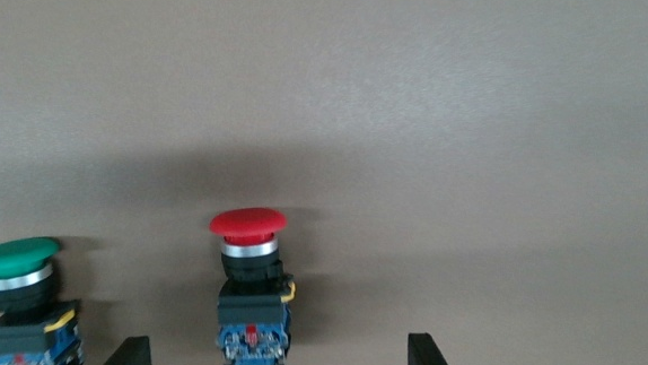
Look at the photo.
Judging from the image, the red button at pixel [244, 226] is about 38 millimetres long.
Taking depth into account, the green-capped button at pixel [16, 258] and the red button at pixel [244, 226] are 119 millimetres apart.
From the viewpoint of this photo, the red button at pixel [244, 226] is 216 millimetres away.
